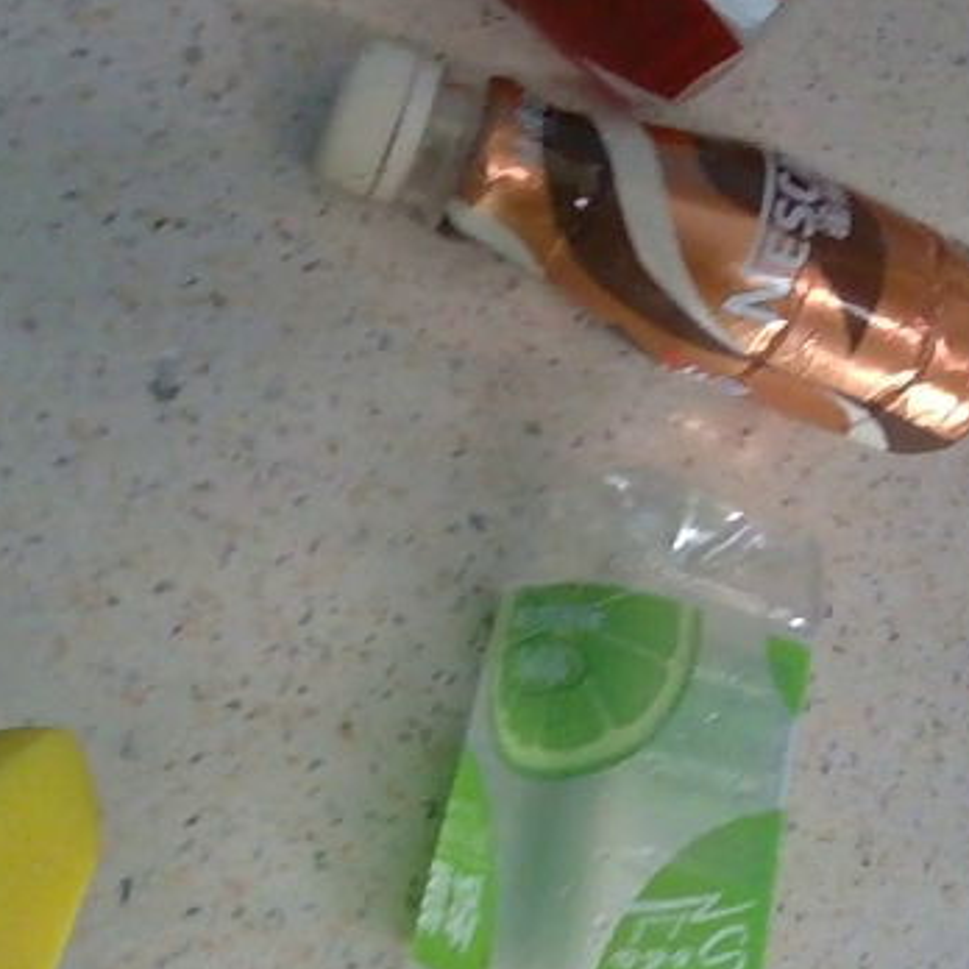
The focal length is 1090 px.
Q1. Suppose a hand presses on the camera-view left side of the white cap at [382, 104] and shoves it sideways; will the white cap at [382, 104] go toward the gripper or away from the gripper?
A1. toward the gripper

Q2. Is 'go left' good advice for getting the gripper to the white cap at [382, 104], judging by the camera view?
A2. yes

